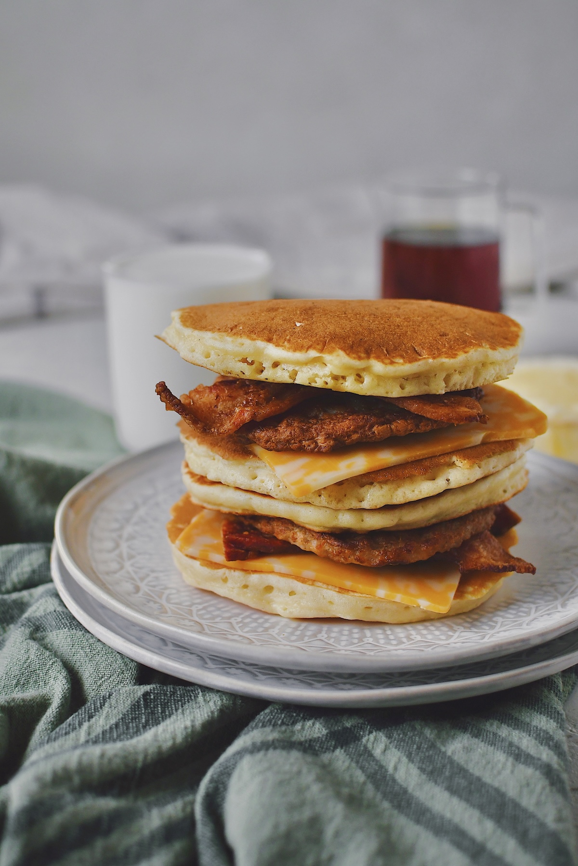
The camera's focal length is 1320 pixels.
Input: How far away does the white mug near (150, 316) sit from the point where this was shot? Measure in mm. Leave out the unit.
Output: 550
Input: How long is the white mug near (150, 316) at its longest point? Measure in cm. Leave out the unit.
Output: 9.1
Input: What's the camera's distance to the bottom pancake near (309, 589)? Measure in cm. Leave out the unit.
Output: 39.8
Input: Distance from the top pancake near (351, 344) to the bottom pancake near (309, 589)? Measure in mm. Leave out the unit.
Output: 76
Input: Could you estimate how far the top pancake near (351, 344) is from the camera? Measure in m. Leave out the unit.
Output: 0.380
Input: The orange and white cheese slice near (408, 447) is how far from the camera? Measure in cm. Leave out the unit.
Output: 39.6
